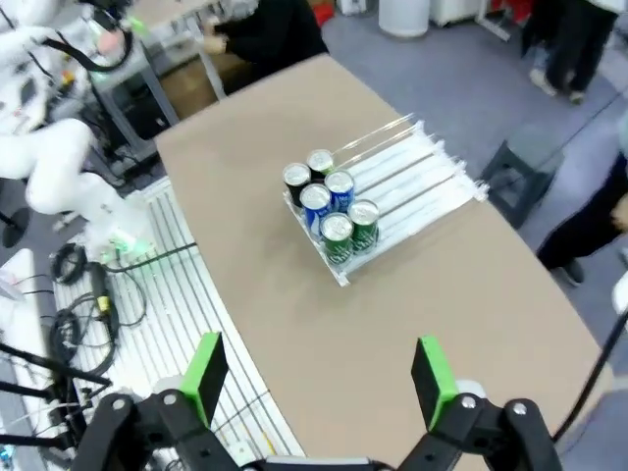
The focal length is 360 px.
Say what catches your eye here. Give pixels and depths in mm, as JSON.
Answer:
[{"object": "dispenser", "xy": [416, 169], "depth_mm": 770}, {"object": "cans", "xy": [328, 208], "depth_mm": 617}]

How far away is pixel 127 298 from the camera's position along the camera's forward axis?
87.9 cm

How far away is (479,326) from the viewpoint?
0.604m

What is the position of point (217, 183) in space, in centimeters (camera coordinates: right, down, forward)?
(-23.4, -15.0, 83.5)

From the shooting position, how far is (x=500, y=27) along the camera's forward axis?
7.647 feet

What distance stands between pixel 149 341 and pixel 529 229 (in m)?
1.763

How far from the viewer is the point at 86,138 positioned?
0.741 m

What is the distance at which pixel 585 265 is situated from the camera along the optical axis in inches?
58.38

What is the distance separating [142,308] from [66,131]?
1.643 ft

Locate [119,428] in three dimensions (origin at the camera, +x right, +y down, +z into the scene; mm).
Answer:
(-55, 52, 80)

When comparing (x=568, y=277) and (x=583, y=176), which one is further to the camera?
(x=583, y=176)

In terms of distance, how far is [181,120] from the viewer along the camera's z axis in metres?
1.985

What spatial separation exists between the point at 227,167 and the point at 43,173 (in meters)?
0.456

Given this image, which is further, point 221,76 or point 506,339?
point 221,76

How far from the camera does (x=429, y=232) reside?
701 mm

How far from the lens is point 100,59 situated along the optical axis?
1.371 metres

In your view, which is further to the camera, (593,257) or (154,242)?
(593,257)

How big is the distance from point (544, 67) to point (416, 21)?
99.3 cm
